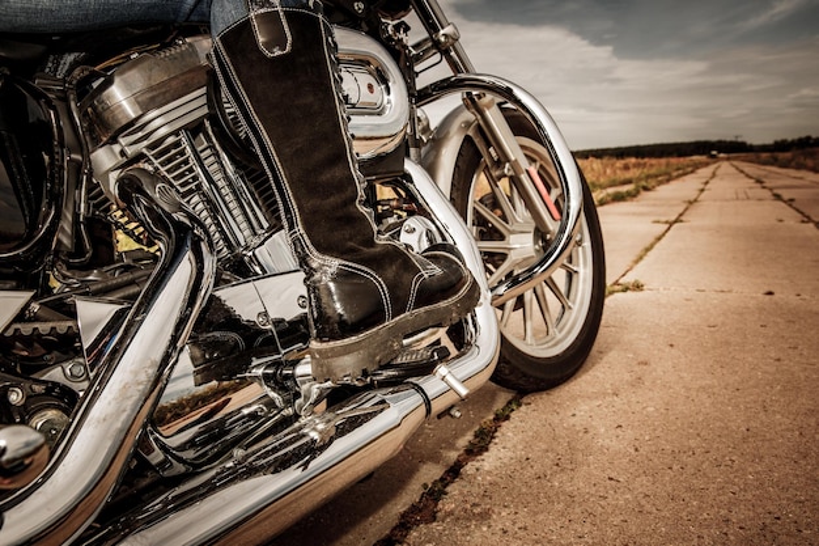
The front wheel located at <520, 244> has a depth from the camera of 133.5 cm.
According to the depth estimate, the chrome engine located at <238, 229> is 89.7 cm from the camera.
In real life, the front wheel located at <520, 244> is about 60.0 cm long.
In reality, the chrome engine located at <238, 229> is 42.7 cm wide.
